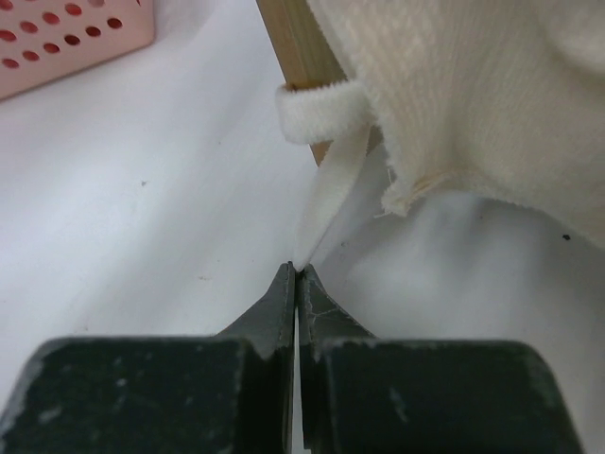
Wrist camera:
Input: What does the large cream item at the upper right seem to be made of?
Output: Soft, fuzzy fabric
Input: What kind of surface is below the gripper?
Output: A plain white surface
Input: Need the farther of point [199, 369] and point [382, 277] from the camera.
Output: point [382, 277]
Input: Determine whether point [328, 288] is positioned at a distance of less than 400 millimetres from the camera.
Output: yes
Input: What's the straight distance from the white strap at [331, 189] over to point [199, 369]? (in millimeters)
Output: 86 millimetres
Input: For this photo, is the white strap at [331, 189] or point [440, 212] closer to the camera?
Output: the white strap at [331, 189]
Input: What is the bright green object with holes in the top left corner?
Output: It's pink, not green; it looks like a basket
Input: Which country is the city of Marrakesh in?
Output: Marrakesh is in Morocco.
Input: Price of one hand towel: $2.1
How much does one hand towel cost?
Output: $2.1
